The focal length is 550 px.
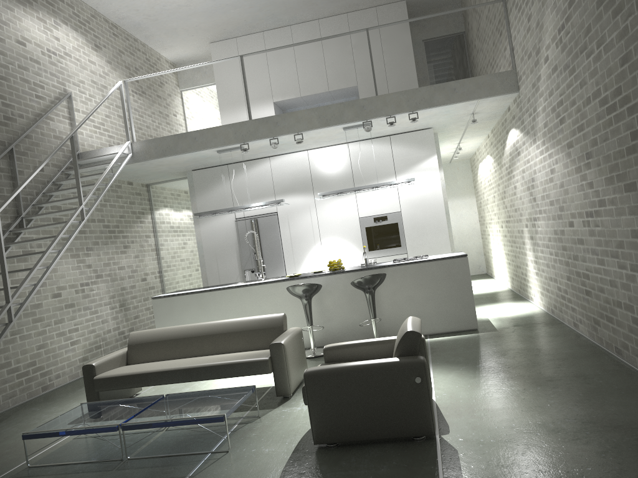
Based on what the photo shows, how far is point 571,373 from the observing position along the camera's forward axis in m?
4.64

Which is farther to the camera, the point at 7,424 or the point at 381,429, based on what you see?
the point at 7,424

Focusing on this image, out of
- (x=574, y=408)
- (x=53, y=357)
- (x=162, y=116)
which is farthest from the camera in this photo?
(x=162, y=116)

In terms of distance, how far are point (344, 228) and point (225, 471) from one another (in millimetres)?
5994

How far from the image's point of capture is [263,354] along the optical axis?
5.27m

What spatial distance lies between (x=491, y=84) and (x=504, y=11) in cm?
99

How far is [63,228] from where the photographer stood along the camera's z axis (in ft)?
21.2

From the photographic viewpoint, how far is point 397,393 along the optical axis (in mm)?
3636

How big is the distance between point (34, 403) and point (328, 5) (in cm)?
860

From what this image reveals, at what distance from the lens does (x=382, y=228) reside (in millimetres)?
9140

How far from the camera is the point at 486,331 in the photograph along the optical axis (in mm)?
6903

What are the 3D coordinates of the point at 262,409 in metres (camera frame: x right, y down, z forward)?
(-0.50, 1.52, 4.89)

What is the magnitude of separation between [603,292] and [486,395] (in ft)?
5.33

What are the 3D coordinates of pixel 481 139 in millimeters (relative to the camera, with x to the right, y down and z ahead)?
(3297, -2011, 11180)

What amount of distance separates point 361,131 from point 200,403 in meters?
5.30

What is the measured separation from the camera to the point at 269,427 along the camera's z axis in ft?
14.4

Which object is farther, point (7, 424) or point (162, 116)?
point (162, 116)

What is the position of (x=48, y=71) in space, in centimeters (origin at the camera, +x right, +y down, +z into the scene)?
(-396, -245, 808)

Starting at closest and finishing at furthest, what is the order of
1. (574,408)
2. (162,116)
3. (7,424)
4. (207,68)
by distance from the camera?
(574,408) < (7,424) < (162,116) < (207,68)

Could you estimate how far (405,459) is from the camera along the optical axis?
133 inches

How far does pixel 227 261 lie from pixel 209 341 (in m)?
3.84

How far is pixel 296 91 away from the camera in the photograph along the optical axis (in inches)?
454
